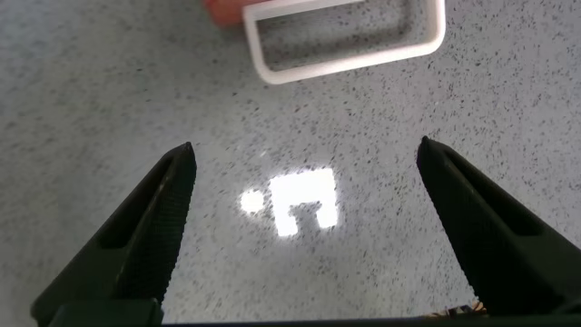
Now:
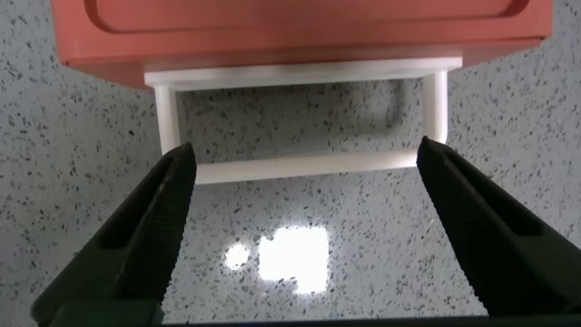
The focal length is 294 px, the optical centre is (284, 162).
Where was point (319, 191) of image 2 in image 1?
[353, 89]
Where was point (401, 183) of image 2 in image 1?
[413, 77]
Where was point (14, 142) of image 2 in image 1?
[133, 78]
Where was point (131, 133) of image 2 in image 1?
[214, 61]
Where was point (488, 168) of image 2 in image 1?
[477, 57]
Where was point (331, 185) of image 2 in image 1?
[362, 83]
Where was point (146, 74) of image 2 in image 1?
[245, 6]
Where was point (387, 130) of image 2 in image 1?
[400, 36]
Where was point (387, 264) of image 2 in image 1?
[406, 139]
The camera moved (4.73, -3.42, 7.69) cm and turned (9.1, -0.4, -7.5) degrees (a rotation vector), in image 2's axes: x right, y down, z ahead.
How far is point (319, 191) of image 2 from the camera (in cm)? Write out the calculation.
Match in image 1: (353, 89)
Lens distortion: small
Corrected for the turn = (353, 89) rotated by (-9.1, 0.4, 7.5) degrees = (359, 146)
Disparity in y = 146 − 191 = -45 px
Pixels from centre = 146 − 162 = -16 px
Depth = (focal length × move down − pixels from centre × move ahead) ÷ disparity = (294 × (-3.42) − (-16) × 7.69) ÷ (-45) = (-1005.48 − (-123.04)) ÷ (-45) = -882.44 ÷ (-45) = 19.6 cm
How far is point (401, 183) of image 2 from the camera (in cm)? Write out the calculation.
Match in image 1: (413, 77)
Lens distortion: small
Corrected for the turn = (413, 77) rotated by (-9.1, 0.4, 7.5) degrees = (419, 142)
Disparity in y = 142 − 183 = -41 px
Pixels from centre = 142 − 162 = -20 px
Depth = (focal length × move down − pixels from centre × move ahead) ÷ disparity = (294 × (-3.42) − (-20) × 7.69) ÷ (-41) = (-1005.48 − (-153.8)) ÷ (-41) = -851.68 ÷ (-41) = 20.8 cm
